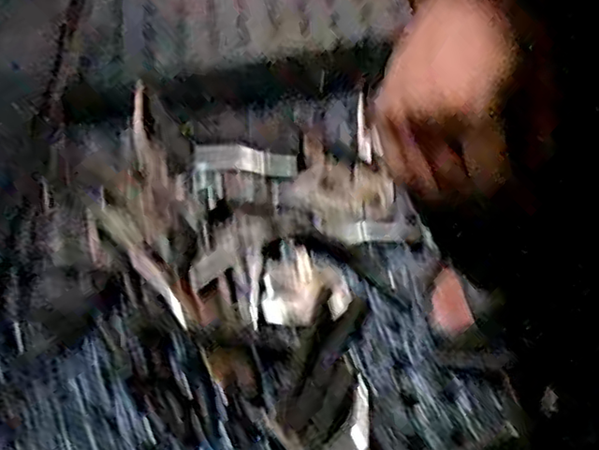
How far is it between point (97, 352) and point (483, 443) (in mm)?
489

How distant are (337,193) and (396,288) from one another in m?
0.17

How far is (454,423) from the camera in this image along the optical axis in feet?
2.37

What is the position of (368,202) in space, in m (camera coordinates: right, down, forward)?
(0.098, -0.030, 0.885)

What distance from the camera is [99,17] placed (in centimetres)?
111.7

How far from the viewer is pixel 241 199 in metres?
0.89

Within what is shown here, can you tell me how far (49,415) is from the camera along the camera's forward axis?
0.82 m

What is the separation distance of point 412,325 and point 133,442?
1.186 ft

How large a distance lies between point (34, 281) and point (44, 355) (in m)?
0.10

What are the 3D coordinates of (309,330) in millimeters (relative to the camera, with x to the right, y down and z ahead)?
(14, 130, 788)

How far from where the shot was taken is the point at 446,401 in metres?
0.74

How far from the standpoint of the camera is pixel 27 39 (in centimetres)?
103.3

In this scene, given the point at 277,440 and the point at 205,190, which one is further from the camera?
the point at 205,190

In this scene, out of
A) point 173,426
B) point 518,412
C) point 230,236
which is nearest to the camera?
point 518,412

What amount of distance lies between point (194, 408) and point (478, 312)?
360 mm

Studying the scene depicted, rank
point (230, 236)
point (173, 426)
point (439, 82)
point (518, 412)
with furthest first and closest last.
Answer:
1. point (230, 236)
2. point (173, 426)
3. point (518, 412)
4. point (439, 82)

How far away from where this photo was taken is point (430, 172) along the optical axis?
351mm

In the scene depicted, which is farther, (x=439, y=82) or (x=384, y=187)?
(x=384, y=187)

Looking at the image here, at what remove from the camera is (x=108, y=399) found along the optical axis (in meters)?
0.82

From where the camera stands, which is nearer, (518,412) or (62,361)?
(518,412)

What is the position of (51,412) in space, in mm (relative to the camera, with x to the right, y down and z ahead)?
(-294, 228, 824)

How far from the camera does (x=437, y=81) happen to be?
334mm

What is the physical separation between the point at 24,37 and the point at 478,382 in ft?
2.69
